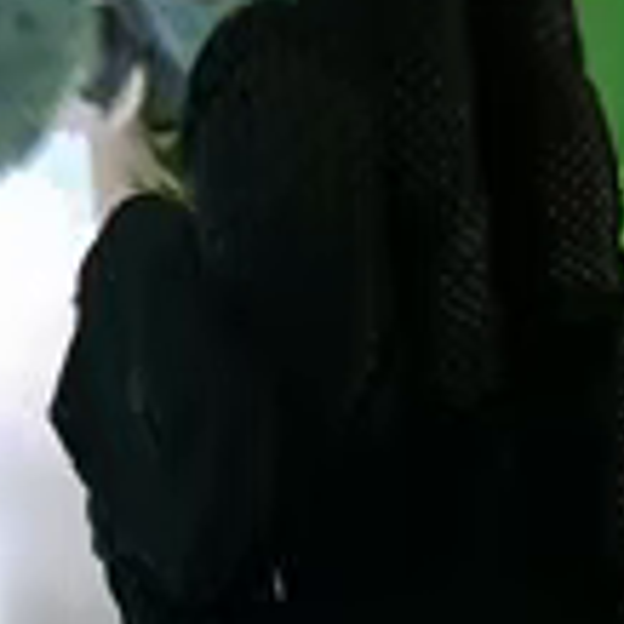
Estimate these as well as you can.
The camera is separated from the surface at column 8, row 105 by 0.13 meters.
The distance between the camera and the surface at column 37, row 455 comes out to 3.13 meters.
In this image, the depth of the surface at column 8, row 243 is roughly 3.04 meters.
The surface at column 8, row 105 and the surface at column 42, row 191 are 3.00 meters apart.
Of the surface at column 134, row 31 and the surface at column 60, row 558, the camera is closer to the surface at column 134, row 31.
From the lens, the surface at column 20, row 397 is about 3.13 meters away.
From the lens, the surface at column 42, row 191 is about 2.93 meters away.
